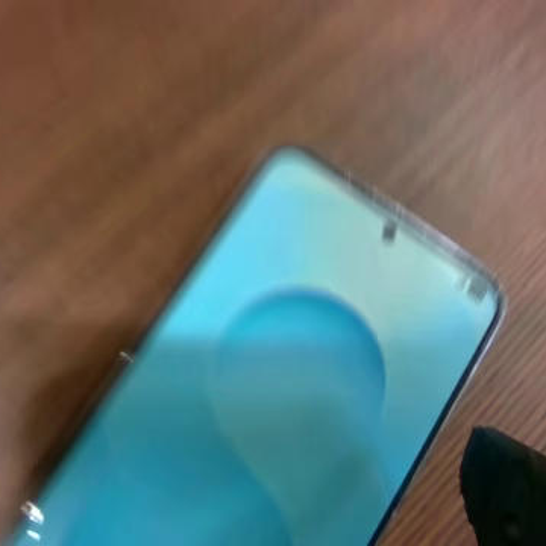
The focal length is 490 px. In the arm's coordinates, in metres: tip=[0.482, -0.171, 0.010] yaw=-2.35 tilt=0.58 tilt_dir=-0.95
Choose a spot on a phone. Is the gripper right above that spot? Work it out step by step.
Phone: pixel (257, 437)
Where the gripper would land: (218, 426)
Gap right in the image ≈ 0.009 m
Gap up in the image ≈ -0.002 m
Image right, in the arm's axes = (cos(yaw), sin(yaw)) = (cos(-2.35), sin(-2.35)) = (-0.703, -0.711)
Image up, in the arm's axes = (-sin(yaw), cos(yaw)) = (0.711, -0.703)
Move = gap right * image right + gap up * image up = 0.009 * (-0.703, -0.711) + (-0.002) * (0.711, -0.703) = (-0.008, -0.005) m
Goal = tip + move = (0.482, -0.171) + (-0.008, -0.005) = (0.474, -0.176) m
Distance to move = sqrt((-0.008)^2 + (-0.005)^2) = 0.009 m
Lined up (within 0.02 m)? 0.009 < 0.02, so yes
